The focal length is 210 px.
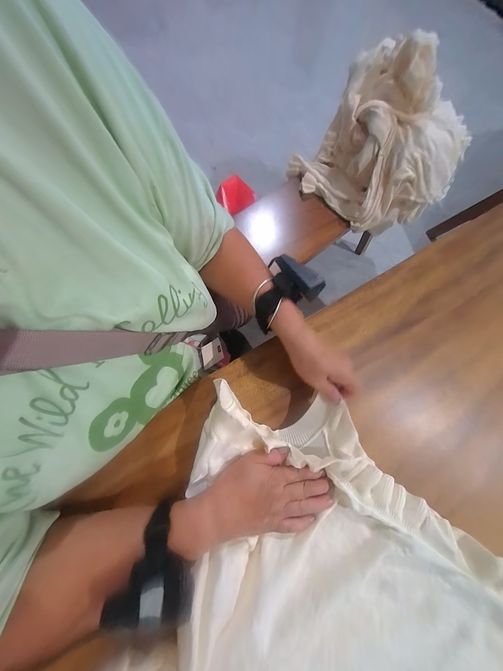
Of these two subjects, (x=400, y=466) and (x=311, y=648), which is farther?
(x=400, y=466)

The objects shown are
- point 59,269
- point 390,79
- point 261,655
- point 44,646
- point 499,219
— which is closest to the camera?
point 59,269

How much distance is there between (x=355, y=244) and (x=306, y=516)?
50.07 inches

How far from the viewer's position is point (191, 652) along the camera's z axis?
0.684 feet

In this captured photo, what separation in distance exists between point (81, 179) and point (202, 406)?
260 millimetres

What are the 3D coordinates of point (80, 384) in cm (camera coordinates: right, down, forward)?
(-15.1, 4.3, 18.7)

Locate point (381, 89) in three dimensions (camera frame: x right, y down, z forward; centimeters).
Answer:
(38.0, -71.5, 62.1)

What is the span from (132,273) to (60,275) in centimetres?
4.3

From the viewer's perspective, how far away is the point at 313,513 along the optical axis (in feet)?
0.89

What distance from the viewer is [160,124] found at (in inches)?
6.66

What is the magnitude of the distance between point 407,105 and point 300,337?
0.82 meters

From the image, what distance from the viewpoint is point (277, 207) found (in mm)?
822

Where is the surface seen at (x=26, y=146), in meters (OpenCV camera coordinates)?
(-0.118, -0.098, 0.111)

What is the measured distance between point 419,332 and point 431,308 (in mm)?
51

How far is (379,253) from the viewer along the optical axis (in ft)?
4.25

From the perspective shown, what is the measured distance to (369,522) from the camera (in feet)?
0.89

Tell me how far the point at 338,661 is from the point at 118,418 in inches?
13.94

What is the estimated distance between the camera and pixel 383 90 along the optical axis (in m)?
0.62

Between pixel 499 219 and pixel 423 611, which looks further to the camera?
pixel 499 219

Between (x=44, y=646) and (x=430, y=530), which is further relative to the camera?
(x=430, y=530)

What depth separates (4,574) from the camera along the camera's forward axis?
0.18 metres

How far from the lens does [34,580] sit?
0.641ft

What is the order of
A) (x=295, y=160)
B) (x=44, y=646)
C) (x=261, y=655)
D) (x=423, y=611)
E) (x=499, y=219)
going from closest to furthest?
(x=44, y=646), (x=261, y=655), (x=423, y=611), (x=499, y=219), (x=295, y=160)
